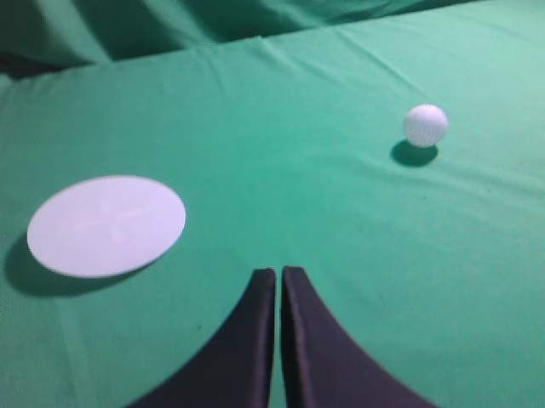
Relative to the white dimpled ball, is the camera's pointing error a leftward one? yes
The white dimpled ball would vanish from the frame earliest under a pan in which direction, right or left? left
